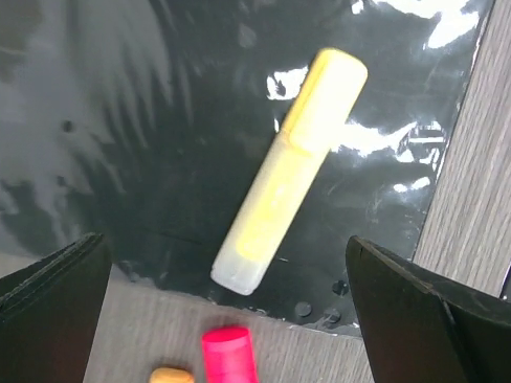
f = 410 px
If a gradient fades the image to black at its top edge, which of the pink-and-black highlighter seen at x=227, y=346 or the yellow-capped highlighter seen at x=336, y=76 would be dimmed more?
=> The yellow-capped highlighter.
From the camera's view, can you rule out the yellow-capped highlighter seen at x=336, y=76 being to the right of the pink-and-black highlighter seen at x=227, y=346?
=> No.
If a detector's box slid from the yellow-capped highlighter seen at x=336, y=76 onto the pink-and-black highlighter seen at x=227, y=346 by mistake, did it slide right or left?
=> Left.
